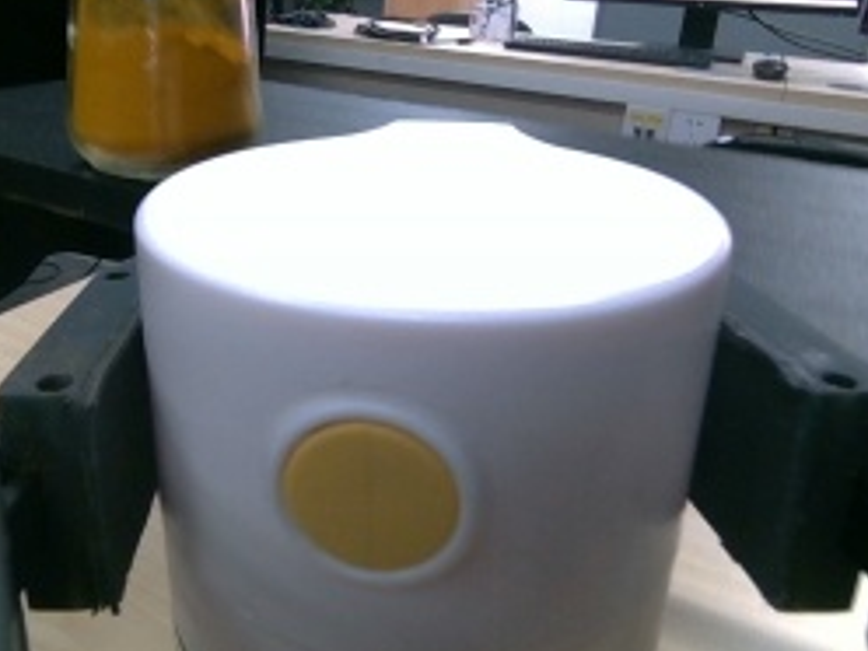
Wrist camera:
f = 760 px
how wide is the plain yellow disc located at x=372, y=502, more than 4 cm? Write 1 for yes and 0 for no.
0
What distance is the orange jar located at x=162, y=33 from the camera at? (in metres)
~0.237 m
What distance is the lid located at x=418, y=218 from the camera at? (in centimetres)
~7.1 cm
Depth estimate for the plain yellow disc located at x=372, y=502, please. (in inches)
~2.4 in
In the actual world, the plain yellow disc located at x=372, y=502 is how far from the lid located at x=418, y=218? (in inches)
~1.0 in
